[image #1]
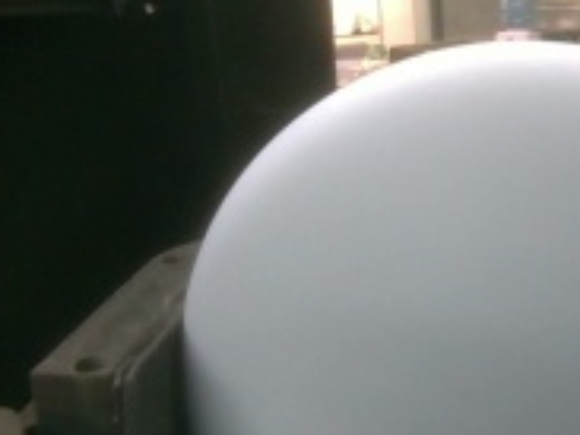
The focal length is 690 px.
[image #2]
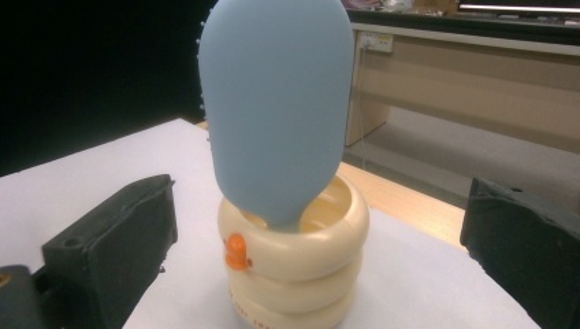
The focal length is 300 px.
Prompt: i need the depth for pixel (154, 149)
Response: ~17.9 inches

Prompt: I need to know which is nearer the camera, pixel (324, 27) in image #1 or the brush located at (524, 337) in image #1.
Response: the brush located at (524, 337) in image #1

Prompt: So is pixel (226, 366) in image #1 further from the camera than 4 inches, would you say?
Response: no

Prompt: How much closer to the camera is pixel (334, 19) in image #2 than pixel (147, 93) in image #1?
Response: 50.3 inches

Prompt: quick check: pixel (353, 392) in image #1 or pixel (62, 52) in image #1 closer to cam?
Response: pixel (353, 392) in image #1

